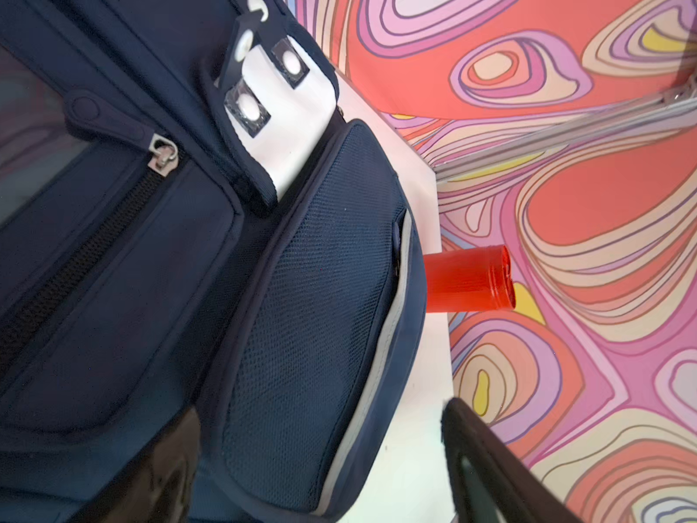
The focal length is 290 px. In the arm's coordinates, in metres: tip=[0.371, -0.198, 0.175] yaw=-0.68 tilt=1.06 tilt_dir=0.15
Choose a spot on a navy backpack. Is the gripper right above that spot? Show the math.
Navy backpack: at (158, 287)
Where the gripper would land: (309, 423)
Offset right in the picture ≈ -0.032 m
Offset up in the picture ≈ 0.042 m
Picture right, in the arm's axes = (cos(yaw), sin(yaw)) = (cos(-0.68), sin(-0.68)) = (0.778, -0.629)
Picture up, in the arm's axes = (-sin(yaw), cos(yaw)) = (0.629, 0.778)
Move = offset right × picture right + offset up × picture up = -0.032 × (0.778, -0.629) + 0.042 × (0.629, 0.778) = (0.002, 0.053) m
Target = tip + move = (0.371, -0.198) + (0.002, 0.053) = (0.373, -0.145) m
Length of the move = √(0.002² + 0.053²) = 0.053 m
Lined up (within 0.02 m)? 0.053 ≥ 0.02, so no
